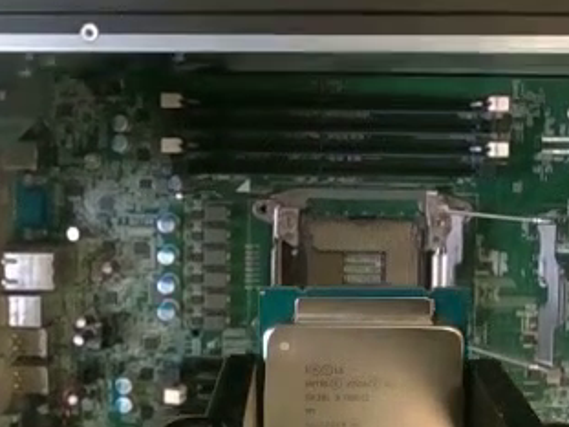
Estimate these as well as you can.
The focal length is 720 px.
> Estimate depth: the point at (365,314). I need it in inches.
Its depth is about 5.6 inches.
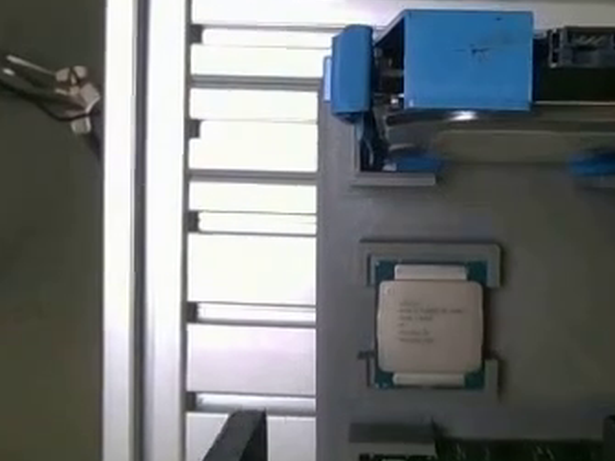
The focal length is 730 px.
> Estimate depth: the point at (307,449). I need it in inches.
Its depth is about 12.6 inches.
